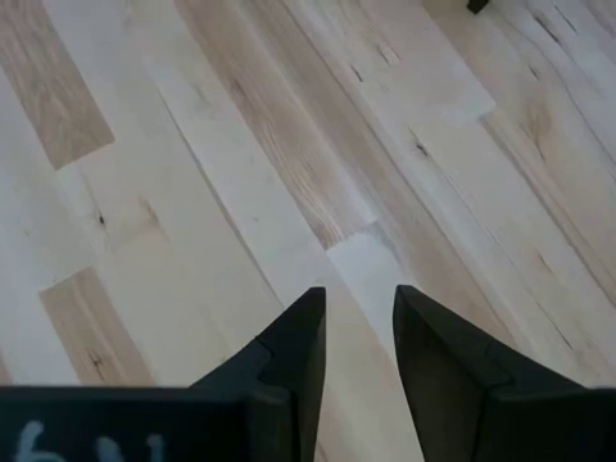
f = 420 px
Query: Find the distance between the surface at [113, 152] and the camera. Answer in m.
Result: Approx. 0.313 m.
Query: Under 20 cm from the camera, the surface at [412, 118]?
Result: Nope.
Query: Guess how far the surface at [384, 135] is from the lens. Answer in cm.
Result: Approx. 31.9 cm.
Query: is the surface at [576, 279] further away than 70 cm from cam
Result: Nope.
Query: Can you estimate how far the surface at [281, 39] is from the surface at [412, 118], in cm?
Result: Approx. 12.4 cm.
